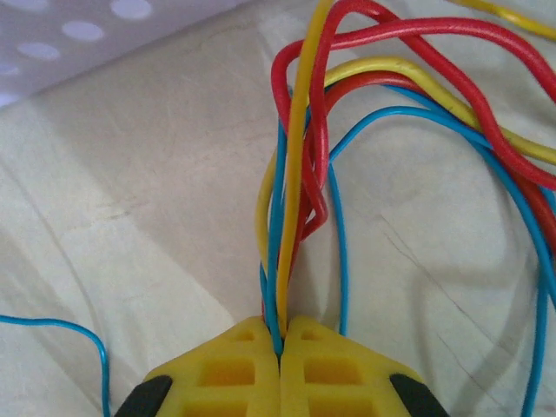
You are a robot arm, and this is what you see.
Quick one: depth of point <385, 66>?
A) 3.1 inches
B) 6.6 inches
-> A
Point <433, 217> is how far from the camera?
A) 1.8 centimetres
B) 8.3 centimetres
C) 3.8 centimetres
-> B
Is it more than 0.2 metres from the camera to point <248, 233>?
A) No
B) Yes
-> A
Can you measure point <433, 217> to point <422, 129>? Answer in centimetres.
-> 2.2 centimetres
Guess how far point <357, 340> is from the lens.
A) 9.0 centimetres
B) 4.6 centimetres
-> A
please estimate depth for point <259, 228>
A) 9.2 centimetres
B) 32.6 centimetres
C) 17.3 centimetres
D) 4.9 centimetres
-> A
